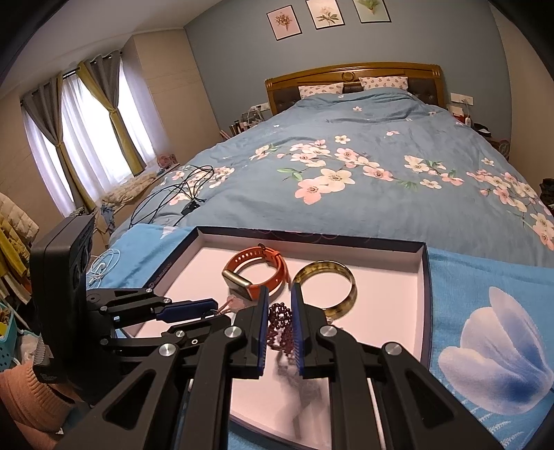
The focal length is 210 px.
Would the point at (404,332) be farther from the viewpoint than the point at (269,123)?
no
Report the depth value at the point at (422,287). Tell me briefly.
It's roughly 15.5 centimeters from the lens.
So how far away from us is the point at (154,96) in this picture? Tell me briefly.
The camera is 170.9 centimeters from the point at (154,96).
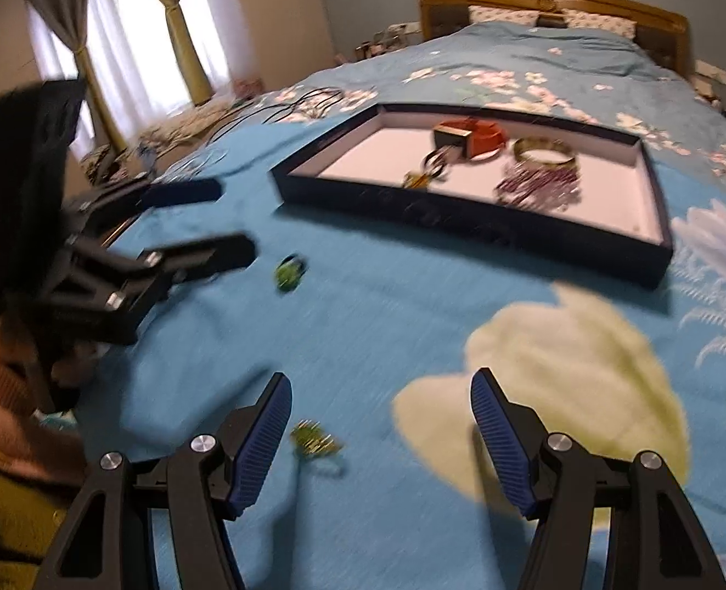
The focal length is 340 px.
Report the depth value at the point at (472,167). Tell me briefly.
It's roughly 26.4 centimeters from the lens.
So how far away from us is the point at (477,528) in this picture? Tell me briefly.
The camera is 9.5 centimeters from the point at (477,528).
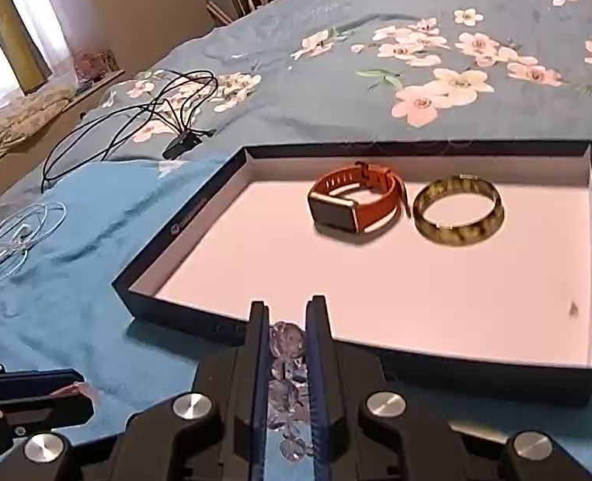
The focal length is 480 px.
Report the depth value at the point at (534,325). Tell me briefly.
It's roughly 22.8 centimeters from the lens.
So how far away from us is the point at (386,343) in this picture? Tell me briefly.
The camera is 25.2 centimeters from the point at (386,343).
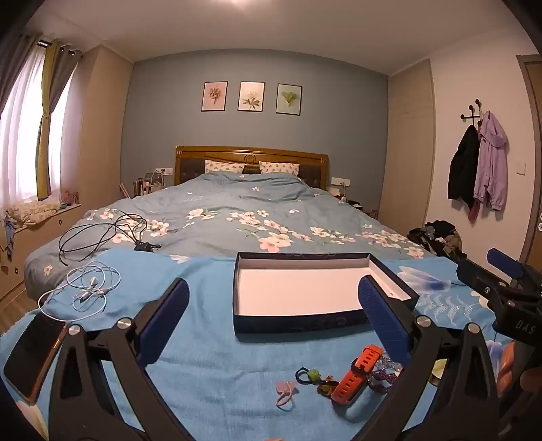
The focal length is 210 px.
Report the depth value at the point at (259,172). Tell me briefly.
It's roughly 223.9 centimeters from the lens.
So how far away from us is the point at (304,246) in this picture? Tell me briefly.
The camera is 69.7 centimeters from the point at (304,246).
